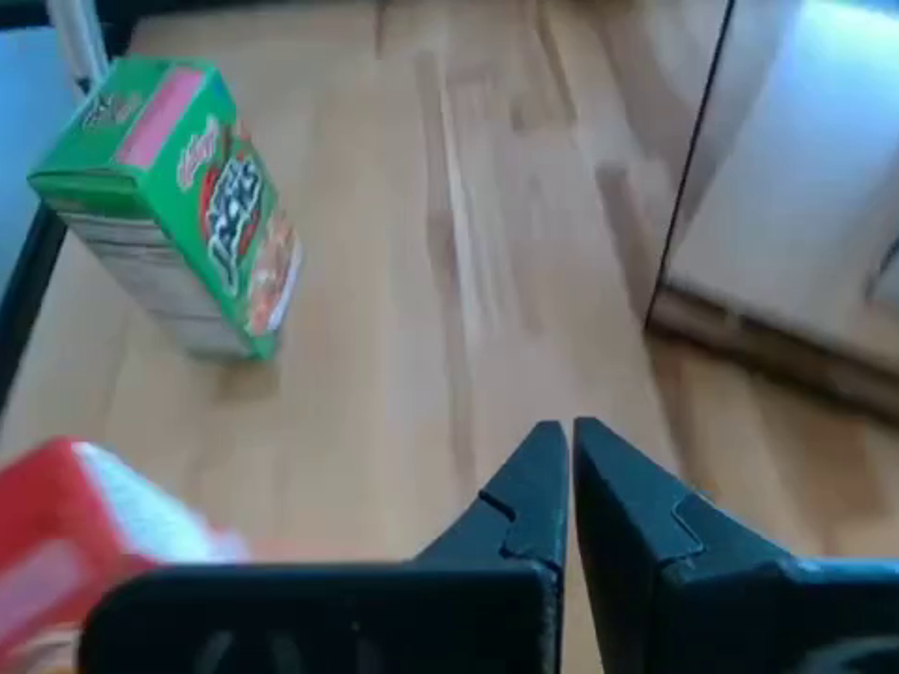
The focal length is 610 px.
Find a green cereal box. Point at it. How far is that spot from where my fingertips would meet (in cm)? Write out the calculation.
Where the fingertips would meet: pixel (575, 442), depth ≈ 10.9 cm
Green cereal box: pixel (150, 176), depth ≈ 21.0 cm
Forward = object depth - fingertip depth = 21.0 - 10.9 = 10.1 cm
Right of the fingertips ≈ -13.8 cm
Down from the fingertips ≈ -7.5 cm
Total distance = sqrt(forward^2 + right^2 + down^2) = sqrt(10.1^2 + (-13.8)^2 + (-7.5)^2) = 18.7 cm
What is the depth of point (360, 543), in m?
0.26
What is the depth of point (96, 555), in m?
0.14
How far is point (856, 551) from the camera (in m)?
0.25
